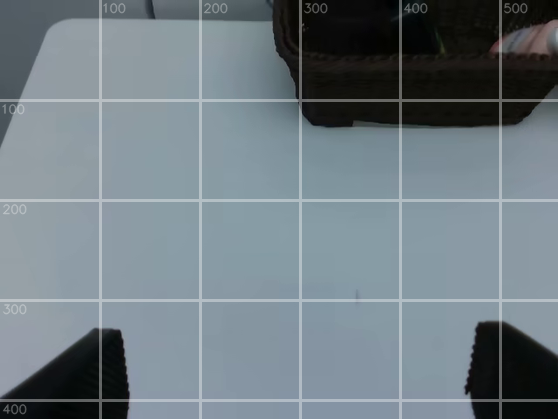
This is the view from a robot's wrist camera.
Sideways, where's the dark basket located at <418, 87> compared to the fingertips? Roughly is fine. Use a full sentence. For the fingers to line up with the dark basket located at <418, 87>, the hand should shift 12cm to the right.
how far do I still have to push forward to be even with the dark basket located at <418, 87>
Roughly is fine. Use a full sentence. The axial distance from the jaws to the dark basket located at <418, 87> is 40cm.
